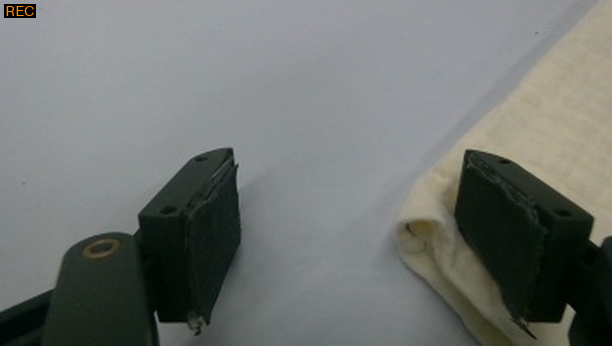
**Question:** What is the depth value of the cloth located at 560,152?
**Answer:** 11.7cm.

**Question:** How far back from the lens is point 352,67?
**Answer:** 13.6cm.

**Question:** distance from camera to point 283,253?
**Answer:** 10.3cm.

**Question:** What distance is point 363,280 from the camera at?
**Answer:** 9.9cm.

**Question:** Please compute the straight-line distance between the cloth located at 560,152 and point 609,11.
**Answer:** 8.3cm.

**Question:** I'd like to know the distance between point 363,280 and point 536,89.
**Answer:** 9.5cm.

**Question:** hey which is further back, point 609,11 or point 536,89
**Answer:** Point 609,11.

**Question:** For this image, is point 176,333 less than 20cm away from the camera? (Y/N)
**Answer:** Y.

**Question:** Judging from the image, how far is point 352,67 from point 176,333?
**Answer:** 10.2cm.

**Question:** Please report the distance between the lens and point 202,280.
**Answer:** 7.3cm.

